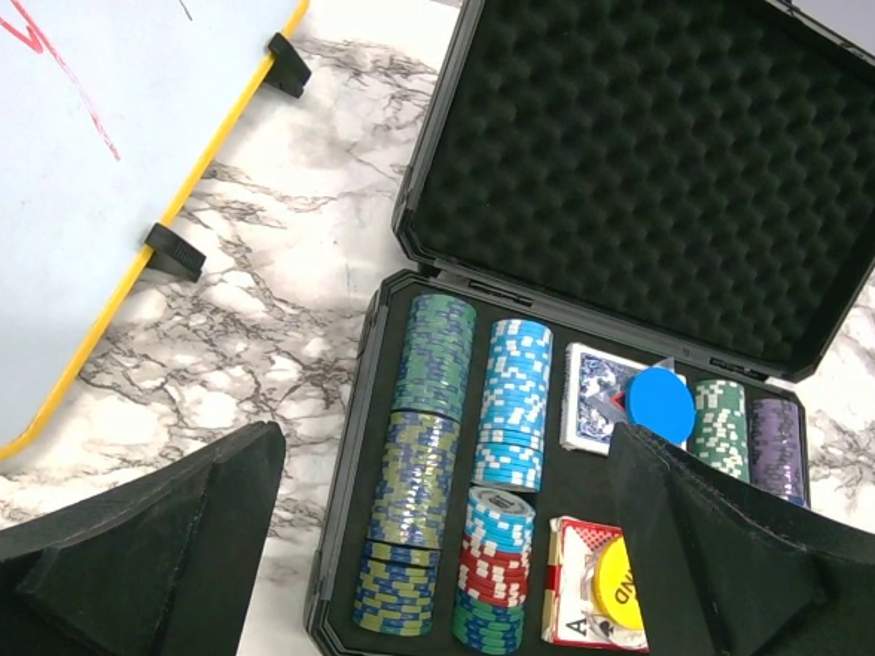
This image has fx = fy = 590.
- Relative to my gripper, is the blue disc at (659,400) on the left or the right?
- right
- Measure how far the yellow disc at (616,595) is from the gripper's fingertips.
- approximately 210 mm
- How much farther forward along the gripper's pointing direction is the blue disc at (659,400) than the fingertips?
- approximately 131 mm
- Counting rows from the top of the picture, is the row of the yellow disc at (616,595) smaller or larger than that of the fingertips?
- larger
